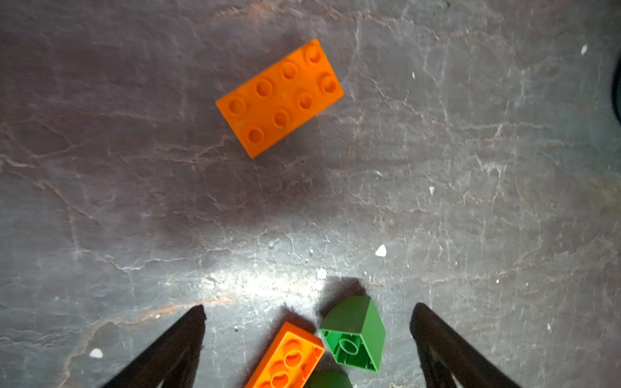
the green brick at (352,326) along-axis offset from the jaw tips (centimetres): 2.8
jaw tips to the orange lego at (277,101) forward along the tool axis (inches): 2.5
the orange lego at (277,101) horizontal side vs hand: left
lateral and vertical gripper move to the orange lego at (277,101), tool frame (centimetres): left by 1.5, up by 7.6
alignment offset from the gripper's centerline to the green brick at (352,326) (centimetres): right by 3.0, down by 4.8
